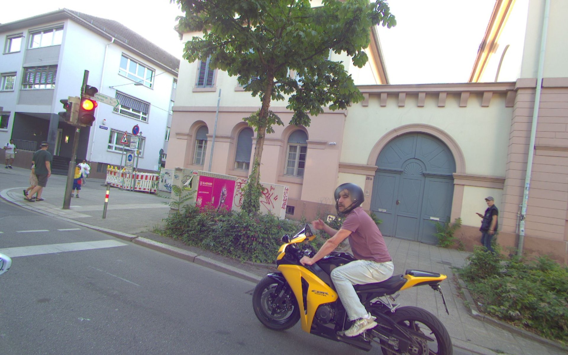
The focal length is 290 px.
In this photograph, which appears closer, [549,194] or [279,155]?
[549,194]

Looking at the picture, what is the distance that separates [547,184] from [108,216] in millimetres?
12839

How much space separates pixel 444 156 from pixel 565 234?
3990 mm

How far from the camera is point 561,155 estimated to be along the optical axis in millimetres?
8630

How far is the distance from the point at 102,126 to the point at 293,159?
18.1 meters

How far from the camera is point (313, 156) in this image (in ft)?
39.2

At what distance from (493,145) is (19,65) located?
3129cm

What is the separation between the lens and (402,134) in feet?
36.4

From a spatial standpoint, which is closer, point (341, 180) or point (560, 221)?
point (560, 221)

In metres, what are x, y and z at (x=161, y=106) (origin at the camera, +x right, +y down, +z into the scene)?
(-11.76, -7.23, 27.79)

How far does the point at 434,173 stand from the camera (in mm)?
10529

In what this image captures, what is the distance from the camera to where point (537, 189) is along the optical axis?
8.83 metres

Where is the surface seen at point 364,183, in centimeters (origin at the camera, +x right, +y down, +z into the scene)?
(310, -8, 1144)

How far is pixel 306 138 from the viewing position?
12.6 metres

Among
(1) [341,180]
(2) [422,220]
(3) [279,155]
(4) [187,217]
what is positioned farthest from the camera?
(3) [279,155]

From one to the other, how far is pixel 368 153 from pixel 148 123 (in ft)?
73.1

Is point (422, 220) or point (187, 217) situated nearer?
point (187, 217)

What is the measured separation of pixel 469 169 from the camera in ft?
32.8

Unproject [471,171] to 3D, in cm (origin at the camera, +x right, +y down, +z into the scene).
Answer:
(634, -46, 995)

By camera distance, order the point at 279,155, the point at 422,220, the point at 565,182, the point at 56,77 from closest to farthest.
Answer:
the point at 565,182 → the point at 422,220 → the point at 279,155 → the point at 56,77

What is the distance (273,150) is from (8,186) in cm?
1046

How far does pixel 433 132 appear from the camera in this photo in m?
10.5

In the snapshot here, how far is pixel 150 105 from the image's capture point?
26704 mm
